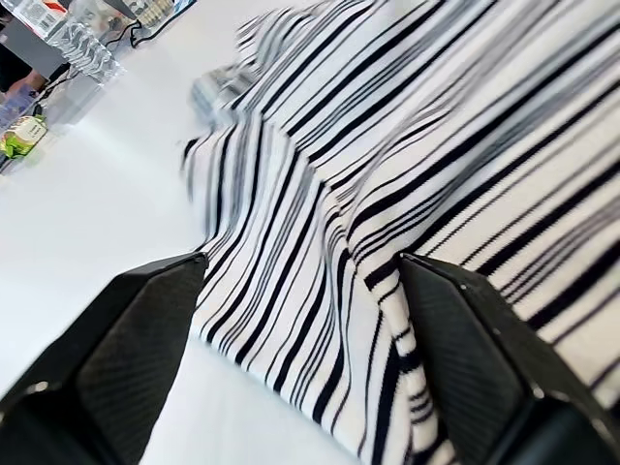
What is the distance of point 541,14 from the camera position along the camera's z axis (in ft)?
0.323

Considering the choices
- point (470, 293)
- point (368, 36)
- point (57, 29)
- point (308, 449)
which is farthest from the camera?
point (57, 29)

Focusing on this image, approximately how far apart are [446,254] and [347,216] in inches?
1.47

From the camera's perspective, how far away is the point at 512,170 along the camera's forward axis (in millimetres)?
91

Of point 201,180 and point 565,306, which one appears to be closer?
point 565,306

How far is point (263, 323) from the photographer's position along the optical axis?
0.117m

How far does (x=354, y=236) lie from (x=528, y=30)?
0.093 m

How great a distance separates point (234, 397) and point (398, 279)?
0.079 metres

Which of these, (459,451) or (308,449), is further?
(308,449)

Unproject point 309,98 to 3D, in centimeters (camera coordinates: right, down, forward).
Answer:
(-0.1, -8.2, 15.9)

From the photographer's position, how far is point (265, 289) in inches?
4.90

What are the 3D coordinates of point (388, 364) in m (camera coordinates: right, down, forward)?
(0.022, 0.033, 0.083)

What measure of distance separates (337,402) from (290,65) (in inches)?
6.84

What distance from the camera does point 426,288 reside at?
0.079m

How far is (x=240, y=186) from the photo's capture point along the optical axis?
6.29 inches

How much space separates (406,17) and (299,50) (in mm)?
60

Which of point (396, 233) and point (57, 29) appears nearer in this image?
point (396, 233)

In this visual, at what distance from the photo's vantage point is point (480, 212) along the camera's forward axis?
94 millimetres

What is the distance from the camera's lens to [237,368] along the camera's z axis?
116mm

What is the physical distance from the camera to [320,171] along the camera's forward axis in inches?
5.58

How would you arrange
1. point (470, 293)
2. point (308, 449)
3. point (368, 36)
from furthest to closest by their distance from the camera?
point (368, 36) → point (308, 449) → point (470, 293)

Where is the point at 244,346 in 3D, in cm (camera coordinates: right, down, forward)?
(-2.7, 3.8, 11.5)

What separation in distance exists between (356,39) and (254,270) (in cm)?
12.7
